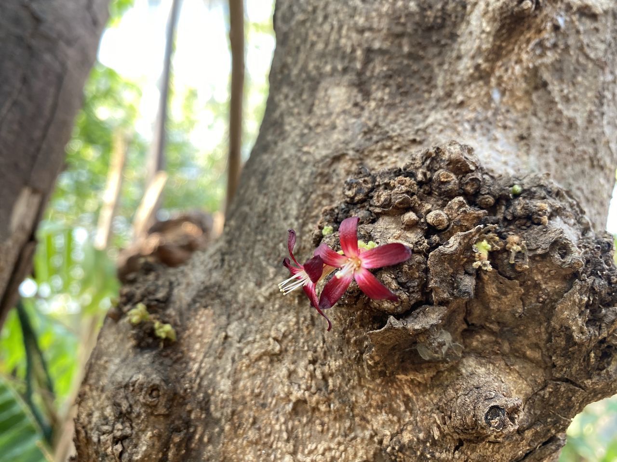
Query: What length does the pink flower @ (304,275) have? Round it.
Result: Probably 3 centimeters.
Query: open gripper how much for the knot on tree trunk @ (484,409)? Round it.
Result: My estimate is 2 centimeters.
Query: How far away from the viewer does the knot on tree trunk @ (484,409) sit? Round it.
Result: Approximately 18 centimeters.
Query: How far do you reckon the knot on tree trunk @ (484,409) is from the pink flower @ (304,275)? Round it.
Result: Estimated: 7 centimeters.
